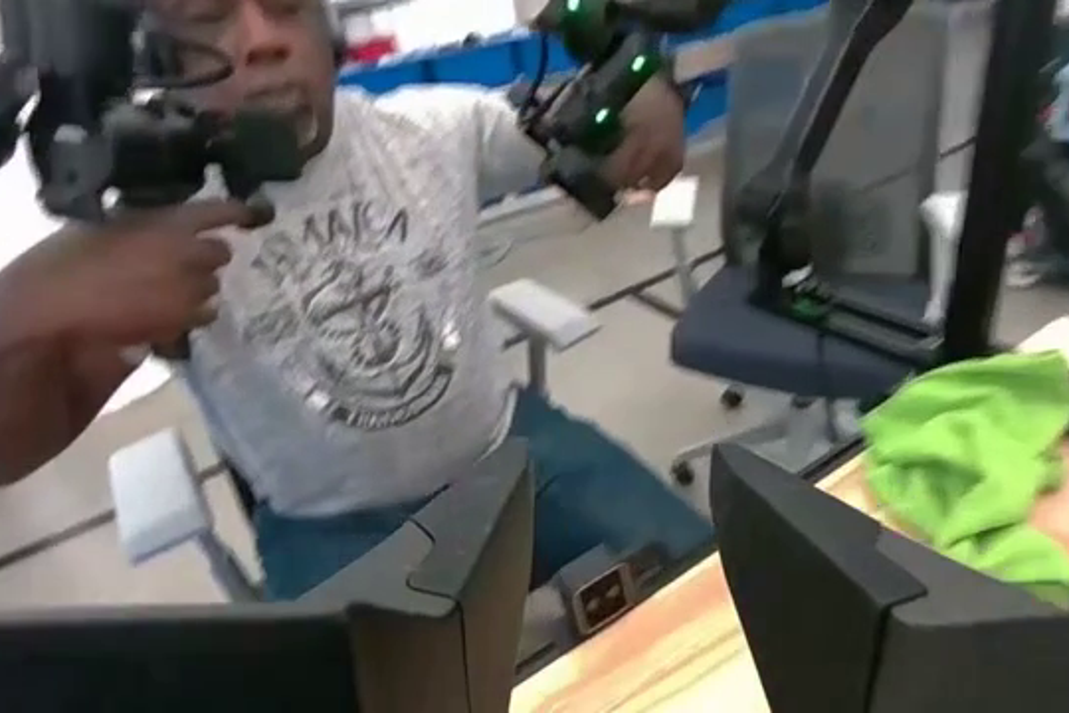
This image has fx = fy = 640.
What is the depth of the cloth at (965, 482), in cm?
48.7
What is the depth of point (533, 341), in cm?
109.9
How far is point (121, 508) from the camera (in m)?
0.775
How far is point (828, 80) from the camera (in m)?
0.659
